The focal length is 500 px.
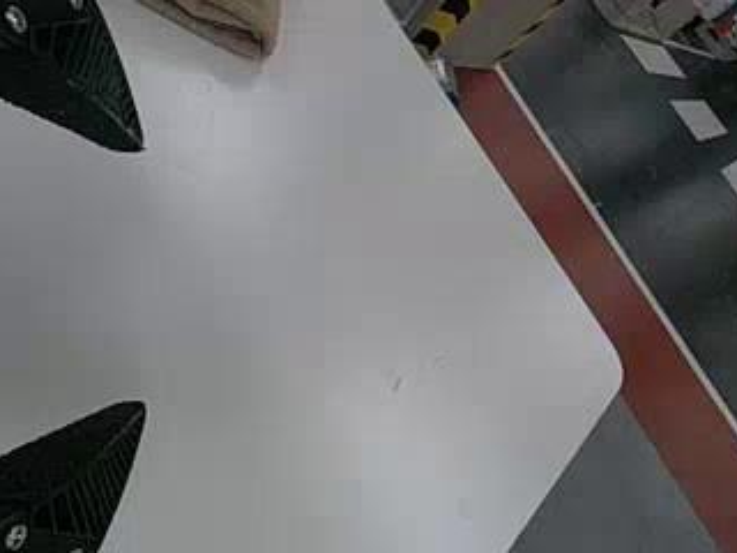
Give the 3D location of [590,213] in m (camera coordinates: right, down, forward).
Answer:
(1.247, -0.358, 2.879)

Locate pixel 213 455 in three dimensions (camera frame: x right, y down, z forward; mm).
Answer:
(-83, 95, 262)

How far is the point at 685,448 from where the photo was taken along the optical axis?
229.9 centimetres

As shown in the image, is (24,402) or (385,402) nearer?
(24,402)

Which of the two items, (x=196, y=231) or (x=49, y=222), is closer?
(x=49, y=222)

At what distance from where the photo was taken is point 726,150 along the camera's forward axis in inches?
250.58

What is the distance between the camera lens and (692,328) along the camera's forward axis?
9.799 feet

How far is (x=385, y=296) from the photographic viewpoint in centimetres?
39.7

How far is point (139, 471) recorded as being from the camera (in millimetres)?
237

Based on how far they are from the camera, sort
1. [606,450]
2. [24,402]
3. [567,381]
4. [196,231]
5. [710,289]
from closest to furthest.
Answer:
[24,402], [196,231], [567,381], [606,450], [710,289]

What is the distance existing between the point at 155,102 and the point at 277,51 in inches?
6.15

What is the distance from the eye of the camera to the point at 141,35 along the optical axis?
365 millimetres

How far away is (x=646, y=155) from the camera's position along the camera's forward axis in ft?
13.530

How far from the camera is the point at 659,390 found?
240.1 centimetres

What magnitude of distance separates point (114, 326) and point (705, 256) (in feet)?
14.316

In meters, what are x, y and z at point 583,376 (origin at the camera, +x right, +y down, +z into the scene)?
(0.217, 0.102, 0.518)

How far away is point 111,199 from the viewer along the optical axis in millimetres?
292

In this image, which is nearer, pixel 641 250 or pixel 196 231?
pixel 196 231

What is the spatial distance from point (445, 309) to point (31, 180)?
1.035ft

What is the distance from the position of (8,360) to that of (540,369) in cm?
41.9

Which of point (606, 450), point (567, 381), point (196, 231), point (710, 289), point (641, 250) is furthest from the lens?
point (710, 289)

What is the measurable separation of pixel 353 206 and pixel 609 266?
2.608m

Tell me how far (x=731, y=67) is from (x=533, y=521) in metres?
11.771
